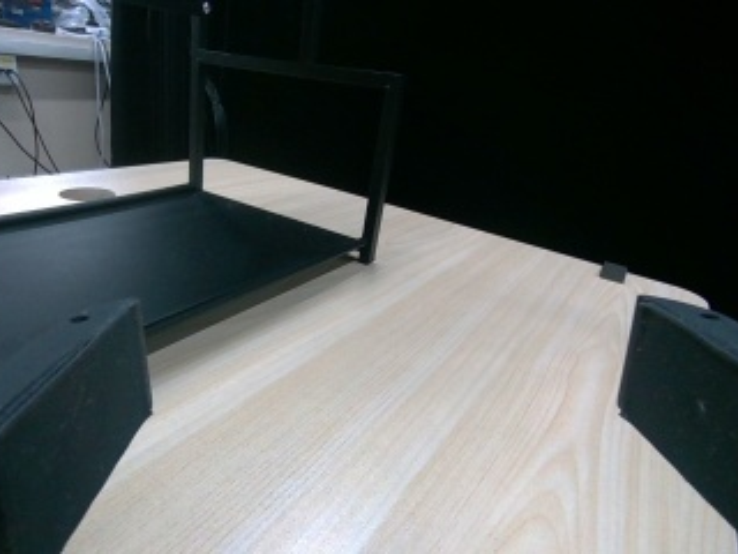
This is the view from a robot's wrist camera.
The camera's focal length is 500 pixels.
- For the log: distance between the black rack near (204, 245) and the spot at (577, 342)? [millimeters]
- About 256 mm
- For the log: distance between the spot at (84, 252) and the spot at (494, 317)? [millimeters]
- About 270 mm
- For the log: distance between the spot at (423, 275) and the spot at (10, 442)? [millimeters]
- About 337 mm
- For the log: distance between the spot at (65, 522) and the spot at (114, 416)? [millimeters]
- About 18 mm
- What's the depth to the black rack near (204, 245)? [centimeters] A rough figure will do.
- About 35 cm
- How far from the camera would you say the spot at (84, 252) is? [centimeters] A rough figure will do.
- About 31 cm
